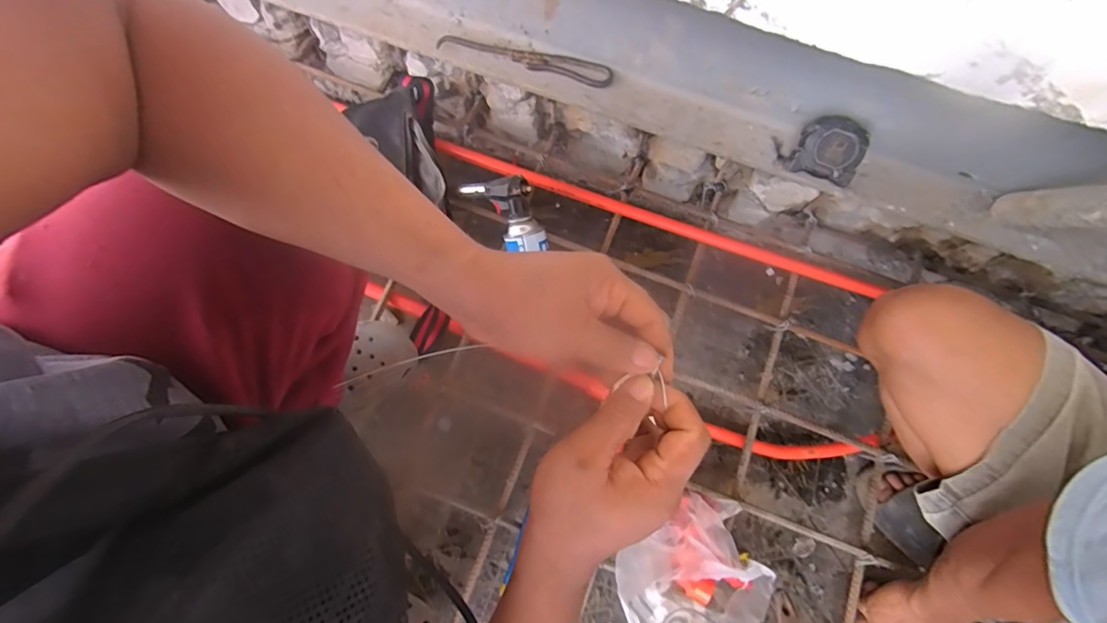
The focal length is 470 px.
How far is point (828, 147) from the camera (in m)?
0.626
